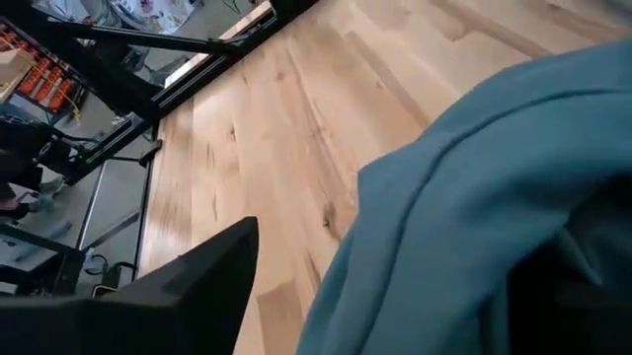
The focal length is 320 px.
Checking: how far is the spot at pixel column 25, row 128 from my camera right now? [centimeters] 64.3
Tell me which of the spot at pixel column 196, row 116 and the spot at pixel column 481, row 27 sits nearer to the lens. spot at pixel column 481, row 27
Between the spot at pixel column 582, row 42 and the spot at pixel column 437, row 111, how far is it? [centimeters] 13.2
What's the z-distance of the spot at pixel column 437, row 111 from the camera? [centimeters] 32.2
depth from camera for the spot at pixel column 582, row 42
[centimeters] 28.1
